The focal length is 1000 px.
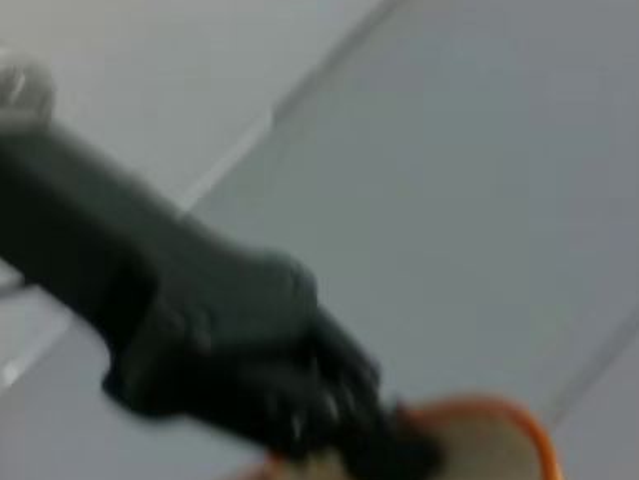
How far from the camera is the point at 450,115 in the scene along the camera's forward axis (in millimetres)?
885

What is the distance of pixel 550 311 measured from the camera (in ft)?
2.639

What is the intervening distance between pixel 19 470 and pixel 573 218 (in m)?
0.518

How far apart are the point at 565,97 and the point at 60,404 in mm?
515

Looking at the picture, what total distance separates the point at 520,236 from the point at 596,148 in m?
0.101

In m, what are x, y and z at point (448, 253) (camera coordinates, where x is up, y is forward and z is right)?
(-0.011, 0.837, 0.108)

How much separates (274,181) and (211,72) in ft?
0.358

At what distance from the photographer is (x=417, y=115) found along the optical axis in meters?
0.893

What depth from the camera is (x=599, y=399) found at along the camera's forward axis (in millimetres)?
776

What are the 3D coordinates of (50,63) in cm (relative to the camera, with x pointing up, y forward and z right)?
(13.6, 78.8, -20.8)

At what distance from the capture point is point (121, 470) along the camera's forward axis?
0.851m

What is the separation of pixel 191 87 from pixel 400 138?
7.38 inches

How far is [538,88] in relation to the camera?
0.879 m

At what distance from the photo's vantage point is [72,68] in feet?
2.631

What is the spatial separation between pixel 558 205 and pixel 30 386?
1.599 feet

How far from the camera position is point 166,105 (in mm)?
873

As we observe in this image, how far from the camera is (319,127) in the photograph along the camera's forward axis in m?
0.904

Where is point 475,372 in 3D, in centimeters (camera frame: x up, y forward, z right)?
(-10.7, 80.4, 12.6)
